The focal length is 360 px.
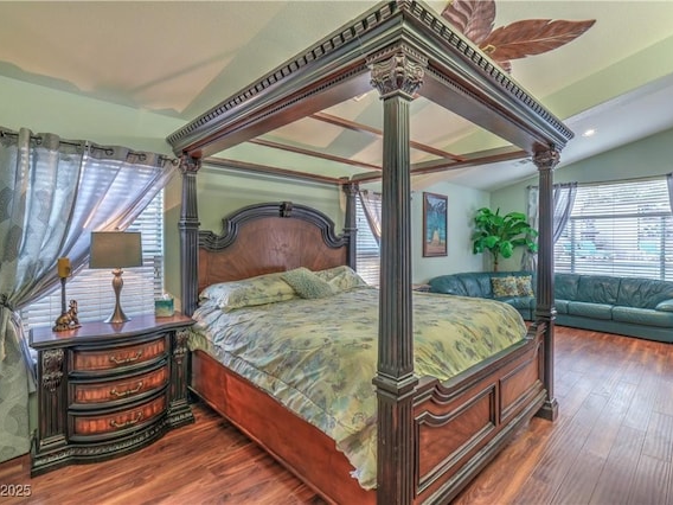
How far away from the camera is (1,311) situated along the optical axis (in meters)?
2.27

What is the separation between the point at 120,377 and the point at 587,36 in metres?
4.16

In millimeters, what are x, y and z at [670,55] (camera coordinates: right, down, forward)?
(2778, -1643, 2940)

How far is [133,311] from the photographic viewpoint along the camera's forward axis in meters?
2.99

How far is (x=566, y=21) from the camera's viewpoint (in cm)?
235

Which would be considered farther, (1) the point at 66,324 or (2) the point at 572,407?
(2) the point at 572,407

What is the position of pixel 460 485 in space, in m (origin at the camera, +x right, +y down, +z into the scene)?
(0.64, 1.21, 1.85)

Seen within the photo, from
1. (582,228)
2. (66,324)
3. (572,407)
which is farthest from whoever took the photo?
(582,228)

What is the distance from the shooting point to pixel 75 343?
223 cm

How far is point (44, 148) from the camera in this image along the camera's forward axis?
2409 mm

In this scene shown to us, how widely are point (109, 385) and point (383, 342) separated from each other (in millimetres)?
1904

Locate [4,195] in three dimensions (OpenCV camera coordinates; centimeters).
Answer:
(-205, -36, 227)

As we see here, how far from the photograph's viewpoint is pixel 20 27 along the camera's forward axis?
1972 millimetres

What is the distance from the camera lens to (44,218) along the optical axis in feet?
7.90

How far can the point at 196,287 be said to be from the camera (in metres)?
3.09

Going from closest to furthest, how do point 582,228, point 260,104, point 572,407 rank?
point 260,104 < point 572,407 < point 582,228

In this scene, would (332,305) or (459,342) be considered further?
(332,305)

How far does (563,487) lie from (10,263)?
3.52m

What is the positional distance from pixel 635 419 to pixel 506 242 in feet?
13.3

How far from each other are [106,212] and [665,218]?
7281 millimetres

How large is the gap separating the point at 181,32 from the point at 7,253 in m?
1.72

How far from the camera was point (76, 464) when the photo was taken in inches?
88.0
